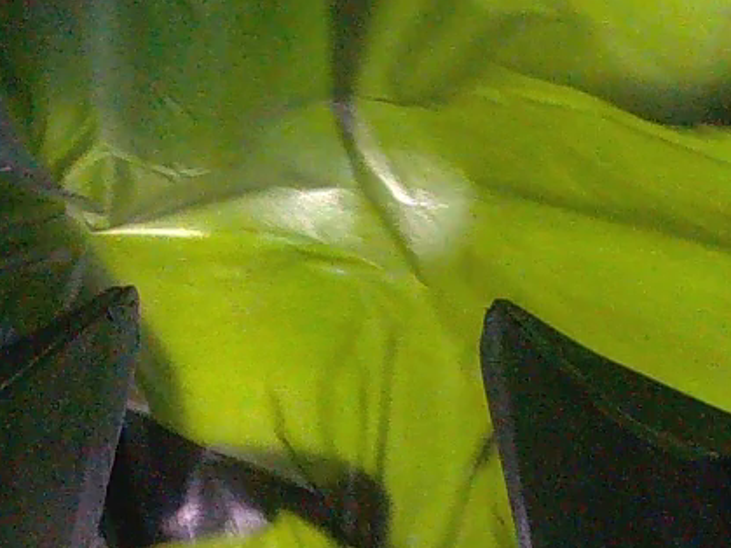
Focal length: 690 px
- how far apart the surface at column 351, row 363 and the surface at column 164, row 524
- 5.3 cm
- how far apart the surface at column 641, row 449 and the surface at column 164, row 238
- 11.5 cm
- how far apart the surface at column 267, row 524 and the surface at column 182, row 309
- 5.1 cm
